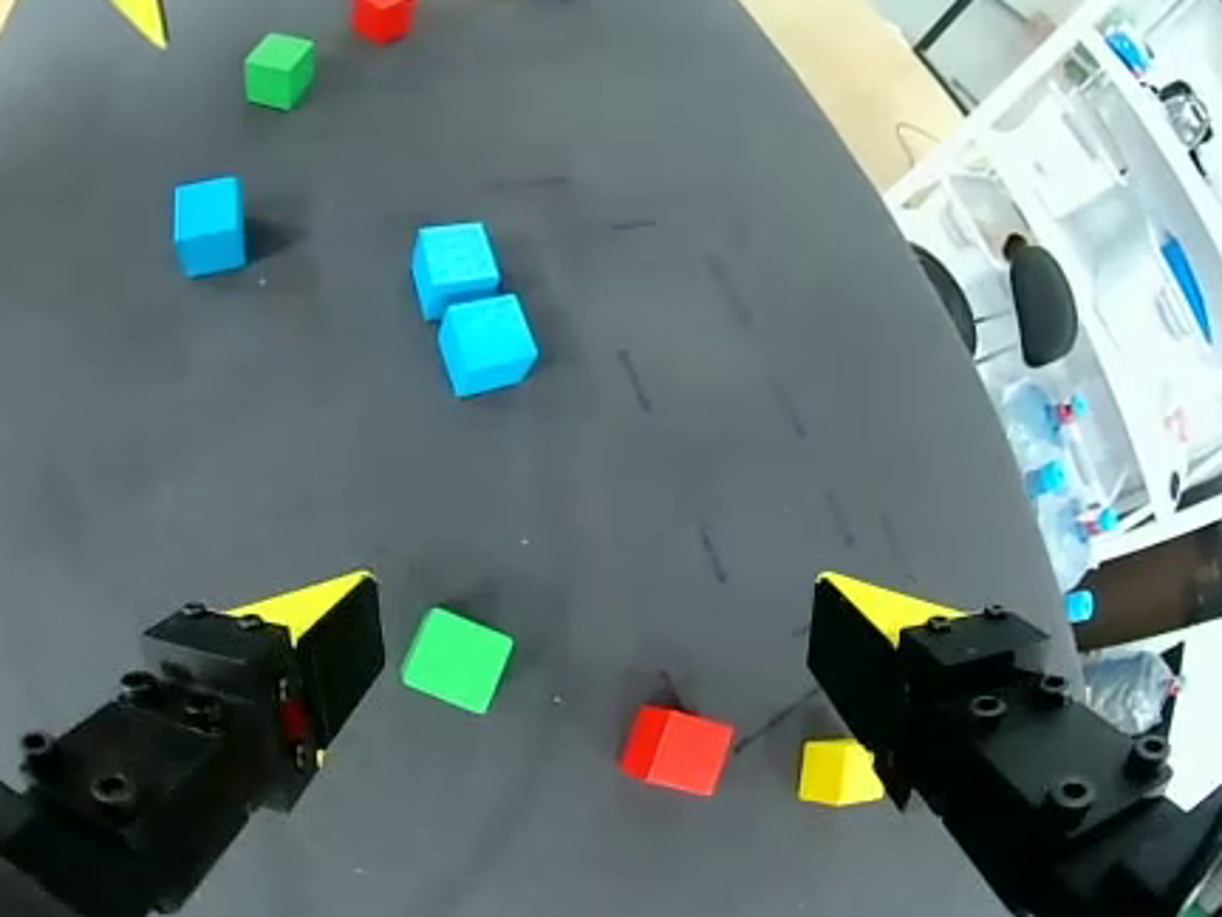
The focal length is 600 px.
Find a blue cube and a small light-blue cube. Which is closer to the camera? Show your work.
Blue cube: at (207, 208), depth ≈ 20.4 cm
Small light-blue cube: at (451, 258), depth ≈ 24.1 cm
Compare the depths: 20.4 < 24.1
Closer to the camera: blue cube
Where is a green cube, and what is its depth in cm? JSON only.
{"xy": [459, 655], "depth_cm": 18.0}
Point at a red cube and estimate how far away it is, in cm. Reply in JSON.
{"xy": [677, 748], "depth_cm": 19.1}
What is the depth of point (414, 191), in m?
0.283
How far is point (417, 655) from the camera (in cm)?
17.4
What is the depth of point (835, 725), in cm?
25.0
